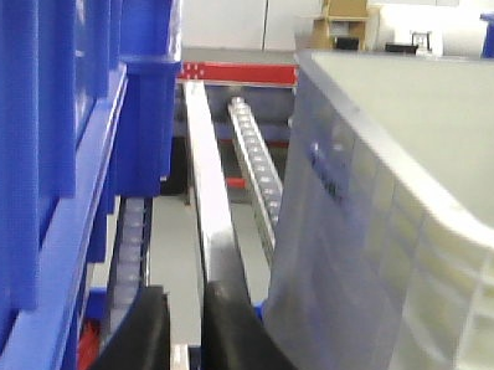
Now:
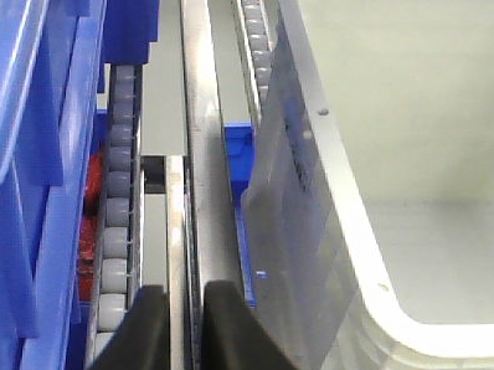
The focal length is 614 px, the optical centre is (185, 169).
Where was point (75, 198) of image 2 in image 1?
[86, 210]
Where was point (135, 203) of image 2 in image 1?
hidden
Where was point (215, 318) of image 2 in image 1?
on the gripper
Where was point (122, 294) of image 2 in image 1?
out of view
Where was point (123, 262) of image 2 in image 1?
out of view
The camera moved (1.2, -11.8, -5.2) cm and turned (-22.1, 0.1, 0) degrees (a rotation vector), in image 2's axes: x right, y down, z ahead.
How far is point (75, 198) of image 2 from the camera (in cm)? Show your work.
Same point in image 1: (86, 210)
Lens distortion: small
Without the rotation = (86, 210) rotated by (22.1, -0.1, 0) degrees = (80, -34)
Parallax in y = -34 − 198 = -232 px
Pixels from centre = -34 − 169 = -203 px
Depth = (focal length × move down − pixels from centre × move ahead) ÷ parallax = (614 × (-11.8) − (-203) × (-5.2)) ÷ (-232) = (-7245.2 − 1055.6) ÷ (-232) = -8300.8 ÷ (-232) = 35.8 cm
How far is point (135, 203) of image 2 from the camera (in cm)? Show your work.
Same point in image 1: hidden, so can't triangulate
Depth ≈ 60.6 cm
